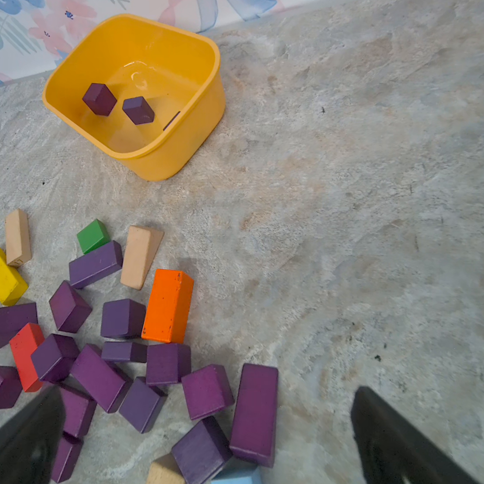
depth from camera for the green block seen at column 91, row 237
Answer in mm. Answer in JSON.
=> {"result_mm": 360}
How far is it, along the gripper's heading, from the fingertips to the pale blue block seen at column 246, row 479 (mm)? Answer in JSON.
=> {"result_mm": 53}
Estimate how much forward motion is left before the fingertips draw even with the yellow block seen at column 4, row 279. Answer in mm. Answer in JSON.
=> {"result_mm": 253}
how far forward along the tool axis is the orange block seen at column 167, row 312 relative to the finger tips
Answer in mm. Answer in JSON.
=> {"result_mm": 154}
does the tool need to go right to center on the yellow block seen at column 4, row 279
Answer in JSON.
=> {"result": false}
